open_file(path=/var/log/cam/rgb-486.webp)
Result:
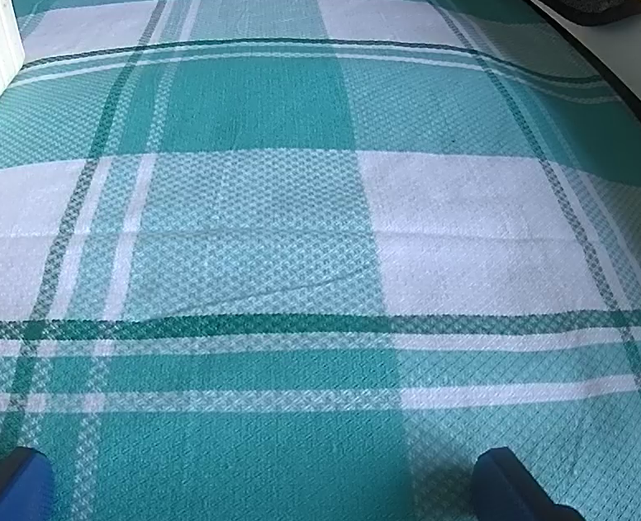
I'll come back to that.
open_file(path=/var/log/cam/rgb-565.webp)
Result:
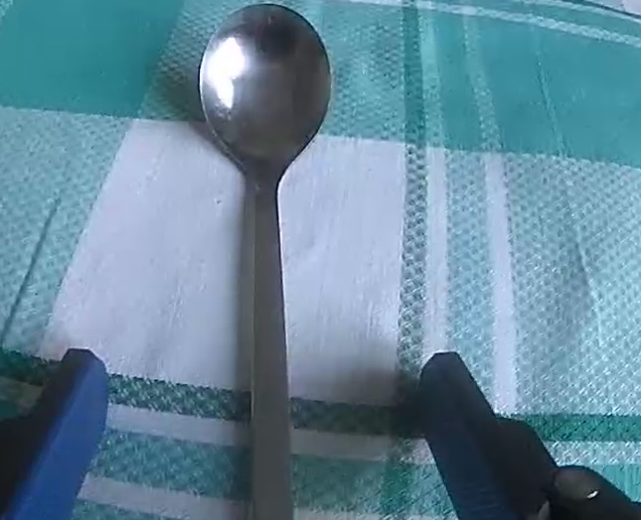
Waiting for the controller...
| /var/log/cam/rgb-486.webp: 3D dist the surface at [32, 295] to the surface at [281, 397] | 0.079 m. |
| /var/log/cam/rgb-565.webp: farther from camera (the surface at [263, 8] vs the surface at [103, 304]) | The surface at [263, 8]. |
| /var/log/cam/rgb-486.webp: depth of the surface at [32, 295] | 0.131 m. |
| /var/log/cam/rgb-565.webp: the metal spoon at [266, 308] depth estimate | 0.133 m. |
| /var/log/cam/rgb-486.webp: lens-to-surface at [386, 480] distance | 0.108 m. |
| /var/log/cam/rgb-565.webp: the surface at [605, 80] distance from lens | 0.192 m. |
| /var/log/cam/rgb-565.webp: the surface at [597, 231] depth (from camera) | 0.154 m. |
